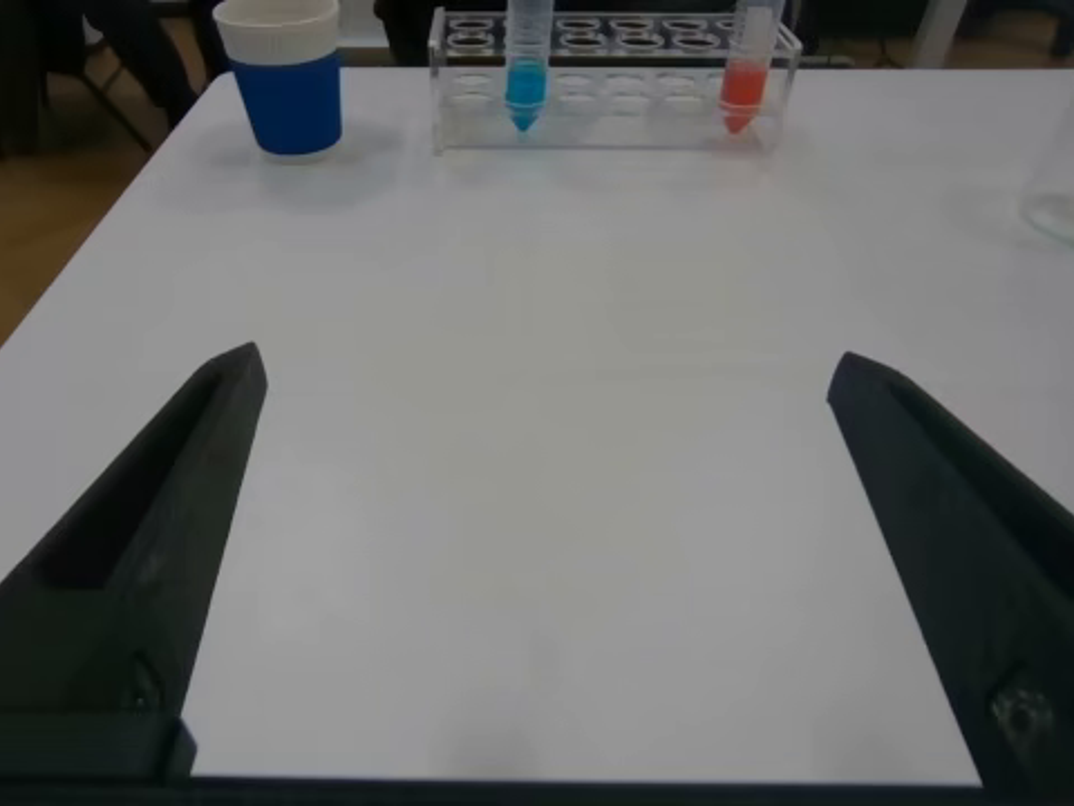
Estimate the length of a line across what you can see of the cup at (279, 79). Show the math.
Actual size ≈ 6.2 cm
Edges: (238, 81), (339, 77)
Size in pixels = √((339 - 238)² + (81 - 77)²) = 101 px
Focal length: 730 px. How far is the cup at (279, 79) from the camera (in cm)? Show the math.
Depth = focal length × actual size / size in pixels = 730 × 6.2 / 101 = 44.8 cm
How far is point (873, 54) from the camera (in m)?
2.735
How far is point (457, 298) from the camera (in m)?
0.376
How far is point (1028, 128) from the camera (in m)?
0.526
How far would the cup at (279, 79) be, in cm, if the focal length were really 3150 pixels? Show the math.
Depth = focal length × actual size / size in pixels = 3150 × 6.2 / 101 = 193.4 cm
